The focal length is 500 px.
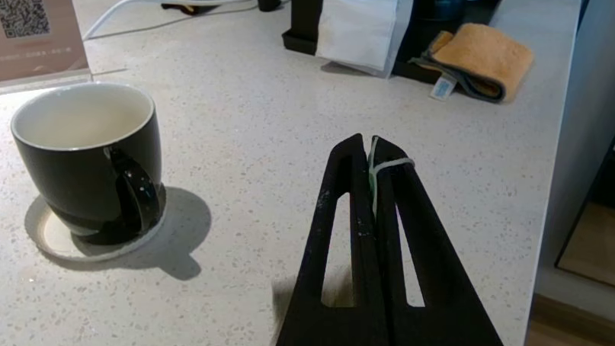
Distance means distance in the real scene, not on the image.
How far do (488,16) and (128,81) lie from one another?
52.7 cm

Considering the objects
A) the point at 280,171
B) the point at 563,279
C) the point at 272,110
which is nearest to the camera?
the point at 280,171

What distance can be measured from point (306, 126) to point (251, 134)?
58 mm

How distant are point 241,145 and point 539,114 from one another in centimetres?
33.1

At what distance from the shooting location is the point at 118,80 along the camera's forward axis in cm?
57.9

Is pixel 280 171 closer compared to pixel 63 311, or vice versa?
pixel 63 311

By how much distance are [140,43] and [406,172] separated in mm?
625

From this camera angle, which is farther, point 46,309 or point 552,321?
point 552,321

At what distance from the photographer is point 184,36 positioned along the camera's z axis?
0.683 m

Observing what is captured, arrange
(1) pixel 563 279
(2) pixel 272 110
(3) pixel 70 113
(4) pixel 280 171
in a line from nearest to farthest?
(3) pixel 70 113 < (4) pixel 280 171 < (2) pixel 272 110 < (1) pixel 563 279

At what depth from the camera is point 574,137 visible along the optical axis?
102.5 centimetres

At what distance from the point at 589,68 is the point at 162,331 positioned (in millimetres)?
947

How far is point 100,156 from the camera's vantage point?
31.5cm

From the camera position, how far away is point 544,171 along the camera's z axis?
462 mm

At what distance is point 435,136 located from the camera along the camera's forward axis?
0.504 metres

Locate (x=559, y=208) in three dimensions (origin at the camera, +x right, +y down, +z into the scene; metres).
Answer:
(0.587, 0.083, 1.125)

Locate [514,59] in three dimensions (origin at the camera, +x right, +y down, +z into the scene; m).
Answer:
(0.263, -0.144, 0.619)

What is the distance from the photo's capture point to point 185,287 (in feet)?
1.127

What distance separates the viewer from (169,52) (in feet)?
2.108

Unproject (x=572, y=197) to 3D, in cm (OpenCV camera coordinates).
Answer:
(60.3, 5.5, 109.8)

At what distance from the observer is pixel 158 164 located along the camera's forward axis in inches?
14.41

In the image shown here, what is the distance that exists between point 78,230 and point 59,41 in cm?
28.7

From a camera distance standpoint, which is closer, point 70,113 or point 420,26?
point 70,113
